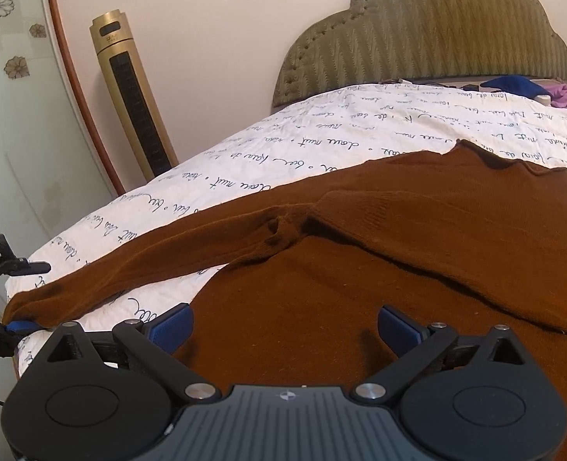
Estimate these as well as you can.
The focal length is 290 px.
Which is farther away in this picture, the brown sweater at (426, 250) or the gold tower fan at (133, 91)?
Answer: The more distant is the gold tower fan.
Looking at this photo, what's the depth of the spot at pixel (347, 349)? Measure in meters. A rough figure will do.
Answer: Its depth is about 0.16 m.
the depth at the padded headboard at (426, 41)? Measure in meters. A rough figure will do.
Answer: 0.93 m from the camera.
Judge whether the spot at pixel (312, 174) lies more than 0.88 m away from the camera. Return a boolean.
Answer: false
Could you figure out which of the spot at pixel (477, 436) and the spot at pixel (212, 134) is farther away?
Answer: the spot at pixel (212, 134)
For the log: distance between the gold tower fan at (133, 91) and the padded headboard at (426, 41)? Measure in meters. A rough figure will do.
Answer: Approximately 1.15 m.
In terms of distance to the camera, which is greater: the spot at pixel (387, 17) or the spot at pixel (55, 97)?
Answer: The spot at pixel (387, 17) sits farther back.
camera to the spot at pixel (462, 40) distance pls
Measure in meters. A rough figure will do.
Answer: Looks like 0.92 m.
